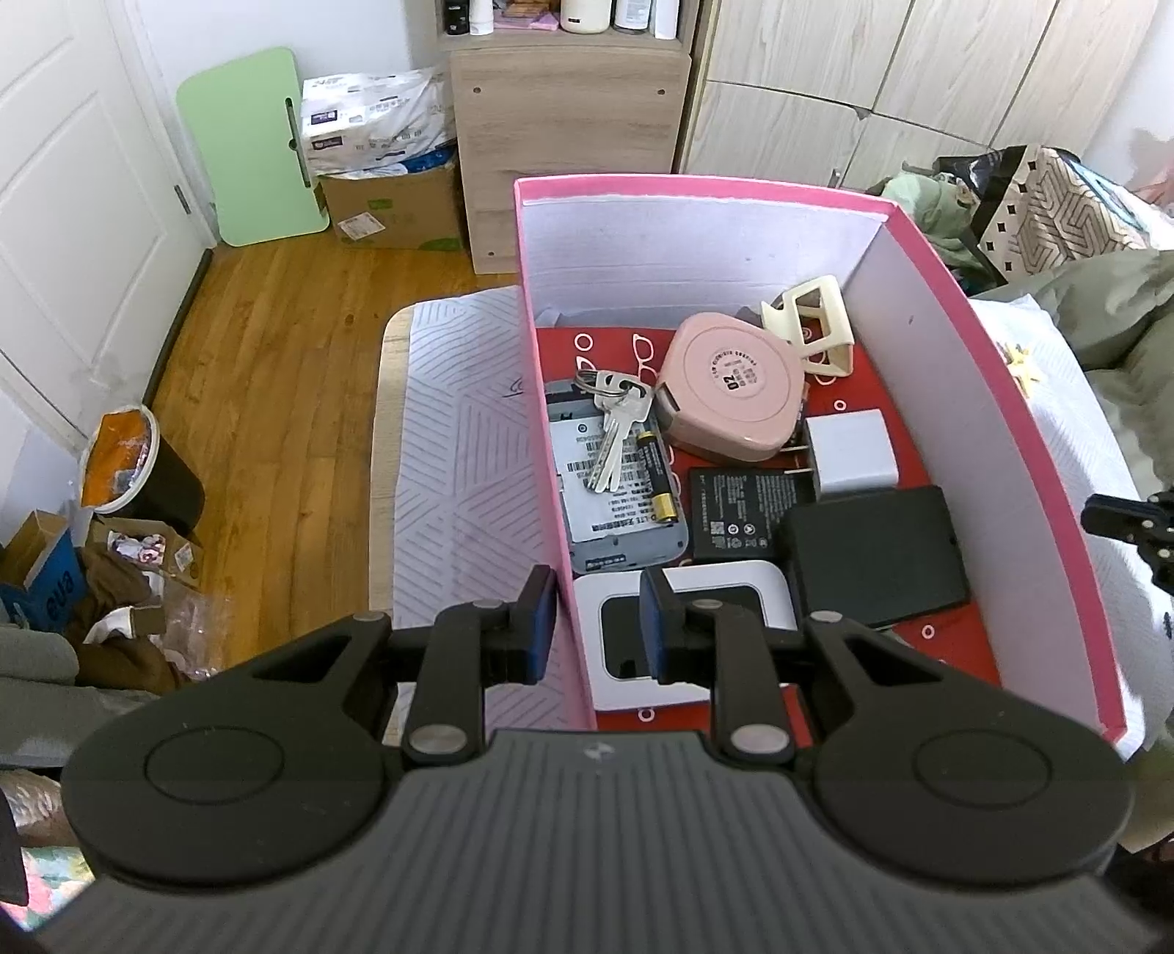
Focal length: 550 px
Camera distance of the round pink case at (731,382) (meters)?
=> Depth: 0.262 m.
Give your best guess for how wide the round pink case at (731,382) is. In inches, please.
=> It measures about 2.9 in.
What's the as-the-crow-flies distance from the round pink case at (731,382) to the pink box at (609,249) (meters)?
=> I get 0.088 m.
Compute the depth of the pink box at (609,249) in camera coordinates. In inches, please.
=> It's 10.0 in away.
